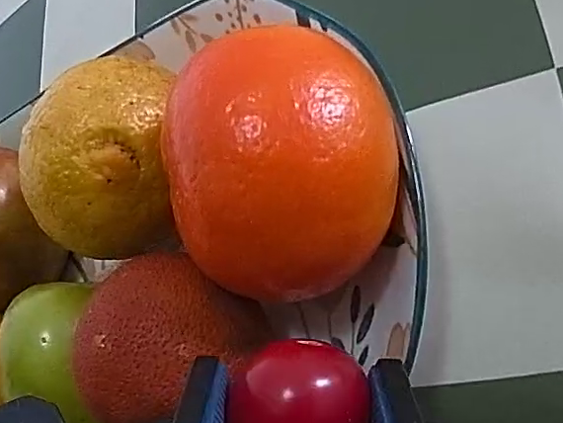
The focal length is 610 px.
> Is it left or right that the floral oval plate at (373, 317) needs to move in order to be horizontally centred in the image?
left
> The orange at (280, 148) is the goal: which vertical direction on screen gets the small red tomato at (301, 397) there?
up
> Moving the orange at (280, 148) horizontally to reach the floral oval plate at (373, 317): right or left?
right
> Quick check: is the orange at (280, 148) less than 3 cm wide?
nope
